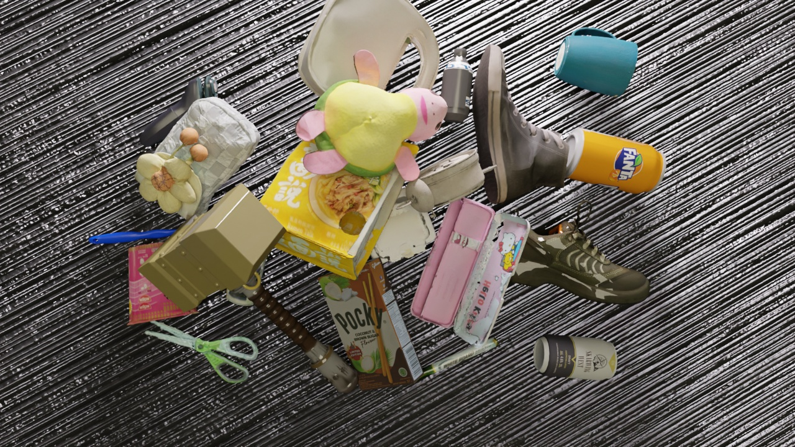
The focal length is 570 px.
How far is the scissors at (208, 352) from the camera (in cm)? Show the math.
Opposite edges: (145, 332), (249, 372)
Physical size across the view ≈ 16.9 cm
Size in the image = √((249 − 145)² + (372 − 332)²) = 111 px
Distance = focal length × physical size / size in the image = 570 × 16.9 / 111 = 86.8 cm
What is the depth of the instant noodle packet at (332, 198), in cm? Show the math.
Opposite edges: (270, 184), (382, 232)
Physical size across the view ≈ 17.5 cm
Size in the image = √((382 − 270)² + (232 − 184)²) = 122 px
Distance = focal length × physical size / size in the image = 570 × 17.5 / 122 = 81.8 cm
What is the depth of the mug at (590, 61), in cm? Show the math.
Opposite edges: (560, 46), (633, 73)
Physical size across the view ≈ 12.1 cm
Size in the image = √((633 − 560)² + (73 − 46)²) = 78 px
Distance = focal length × physical size / size in the image = 570 × 12.1 / 78 = 88.4 cm
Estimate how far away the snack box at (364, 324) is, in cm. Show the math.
Opposite edges: (366, 262), (411, 383)
Physical size across the view ≈ 19.2 cm
Size in the image = √((411 − 366)² + (383 − 262)²) = 129 px
Distance = focal length × physical size / size in the image = 570 × 19.2 / 129 = 84.8 cm
